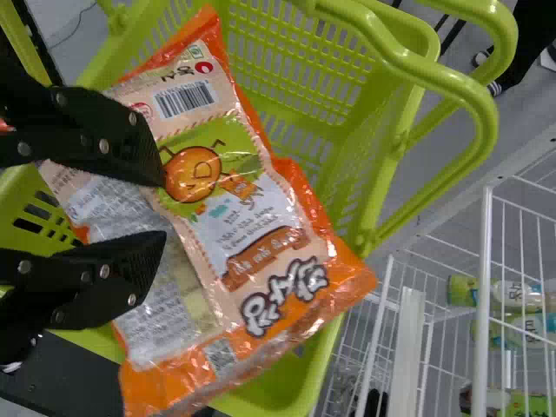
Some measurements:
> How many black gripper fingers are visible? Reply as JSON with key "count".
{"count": 2}
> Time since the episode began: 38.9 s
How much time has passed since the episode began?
38.9 s
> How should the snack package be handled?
Grip gently to avoid crushing the contents.
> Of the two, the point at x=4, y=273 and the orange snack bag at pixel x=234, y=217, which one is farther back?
orange snack bag at pixel x=234, y=217
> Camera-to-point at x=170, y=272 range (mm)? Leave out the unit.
199
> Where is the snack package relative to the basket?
The snack package is held over the green basket.
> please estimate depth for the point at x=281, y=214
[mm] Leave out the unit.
204
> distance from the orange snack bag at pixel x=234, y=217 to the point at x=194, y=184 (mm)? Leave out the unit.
31
